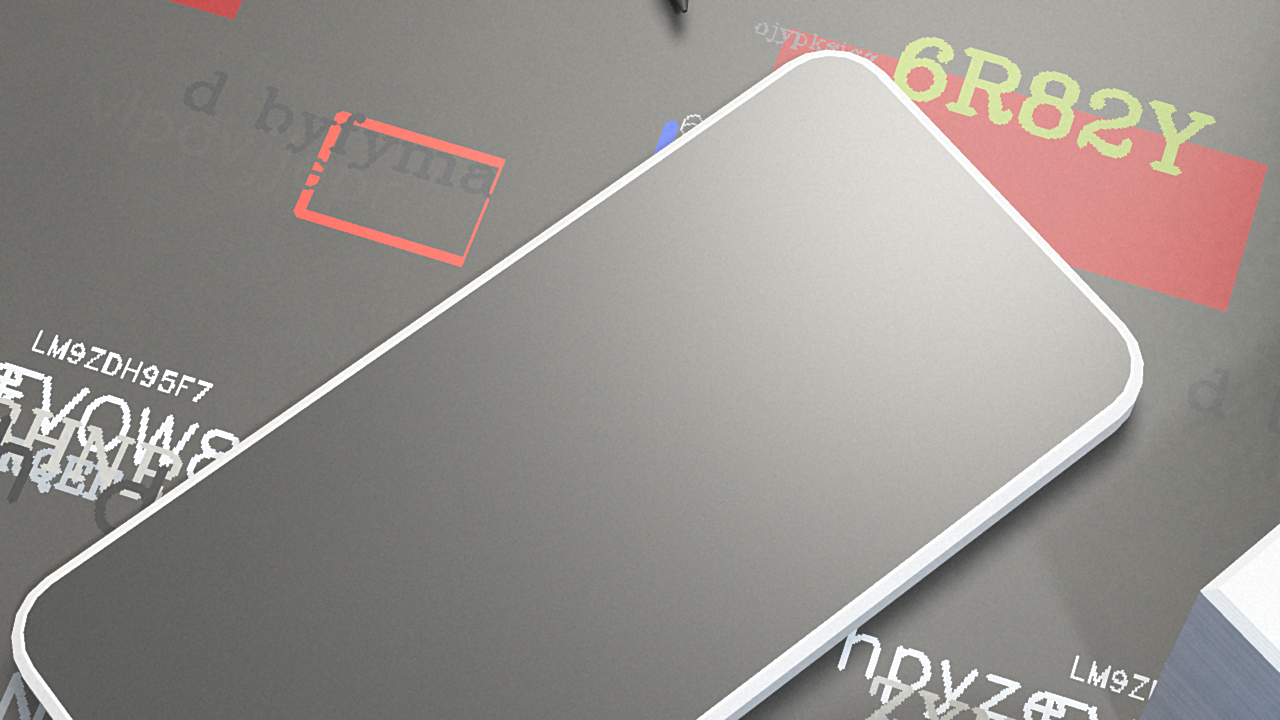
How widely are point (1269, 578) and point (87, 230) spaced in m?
0.19

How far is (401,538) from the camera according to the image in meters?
0.42

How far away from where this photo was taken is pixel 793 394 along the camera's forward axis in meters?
0.43

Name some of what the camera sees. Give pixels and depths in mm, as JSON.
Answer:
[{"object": "phone", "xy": [623, 449], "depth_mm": 424}]

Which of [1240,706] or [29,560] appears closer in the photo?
[1240,706]

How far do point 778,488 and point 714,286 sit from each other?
0.03 meters

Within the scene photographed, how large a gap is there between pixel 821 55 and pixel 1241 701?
0.431ft

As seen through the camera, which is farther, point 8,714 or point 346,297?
point 346,297

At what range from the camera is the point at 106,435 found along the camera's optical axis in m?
0.43

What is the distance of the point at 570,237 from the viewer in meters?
0.44

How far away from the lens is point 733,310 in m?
0.43

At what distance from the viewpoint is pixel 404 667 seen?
0.41 m

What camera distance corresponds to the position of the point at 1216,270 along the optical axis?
17.49 inches

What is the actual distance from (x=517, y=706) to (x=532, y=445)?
0.04 metres

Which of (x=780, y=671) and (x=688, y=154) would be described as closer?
(x=780, y=671)

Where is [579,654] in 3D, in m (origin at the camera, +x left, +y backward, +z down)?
(0.009, -0.411, 0.041)

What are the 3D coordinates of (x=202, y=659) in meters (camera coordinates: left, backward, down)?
(0.061, -0.411, 0.042)

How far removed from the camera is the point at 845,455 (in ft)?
1.39
